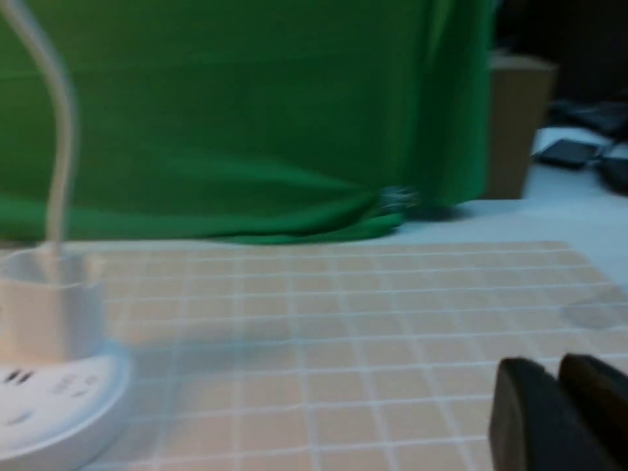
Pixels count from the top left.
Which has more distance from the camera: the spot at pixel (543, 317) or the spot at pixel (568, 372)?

spot at pixel (543, 317)

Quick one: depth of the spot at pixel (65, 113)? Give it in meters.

0.352

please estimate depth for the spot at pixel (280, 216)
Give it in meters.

0.636

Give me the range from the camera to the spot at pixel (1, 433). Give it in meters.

0.322

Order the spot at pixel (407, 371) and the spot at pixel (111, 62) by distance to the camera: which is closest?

spot at pixel (407, 371)

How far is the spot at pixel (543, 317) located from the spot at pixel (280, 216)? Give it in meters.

0.281

